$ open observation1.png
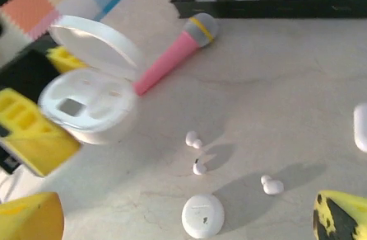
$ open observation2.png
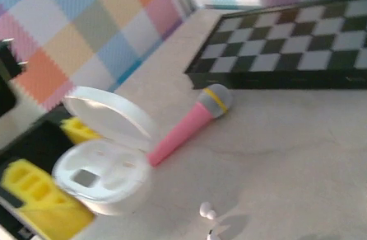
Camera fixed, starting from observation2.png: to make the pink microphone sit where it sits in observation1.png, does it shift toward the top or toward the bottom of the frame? toward the top
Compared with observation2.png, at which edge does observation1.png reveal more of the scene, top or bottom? bottom
